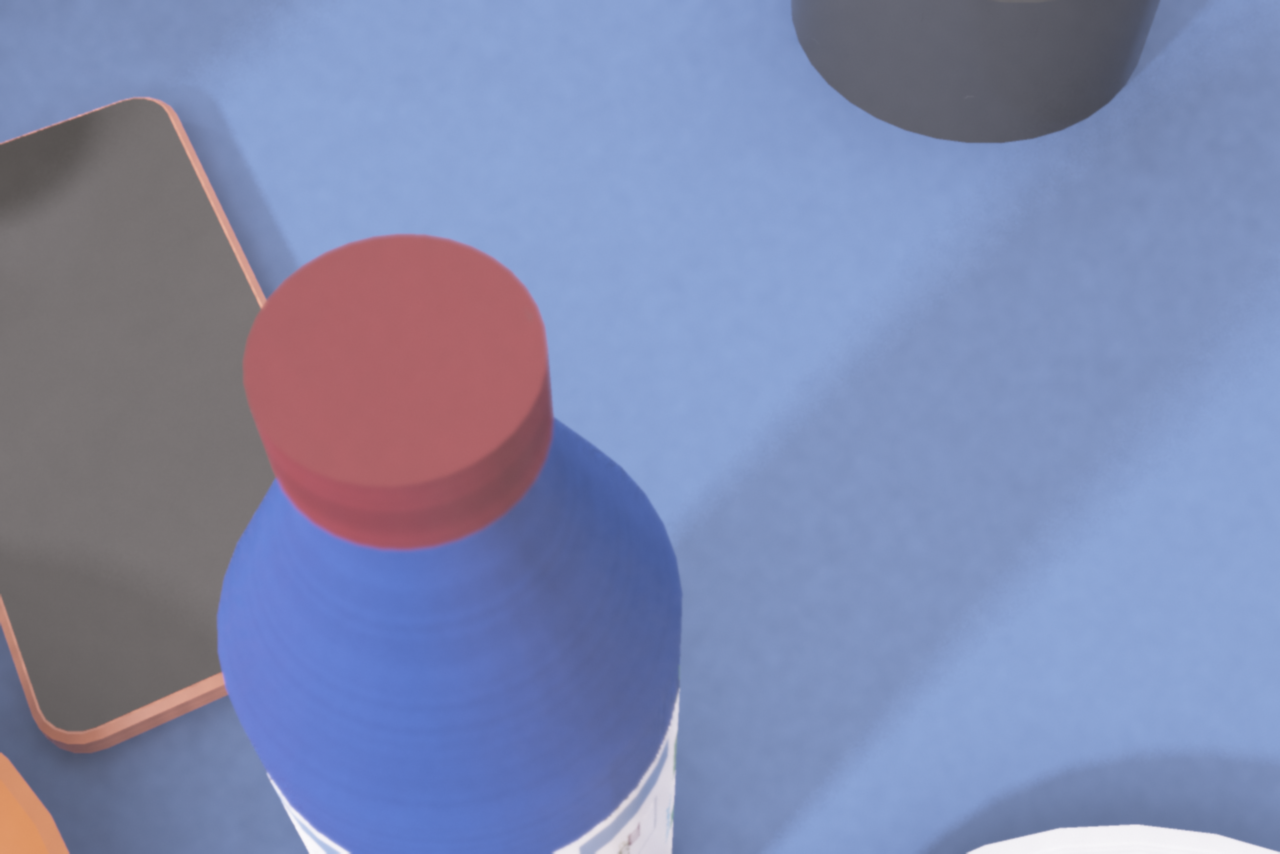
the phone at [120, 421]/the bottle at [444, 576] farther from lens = the phone
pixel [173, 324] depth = 38.8 centimeters
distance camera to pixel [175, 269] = 39.6 centimeters
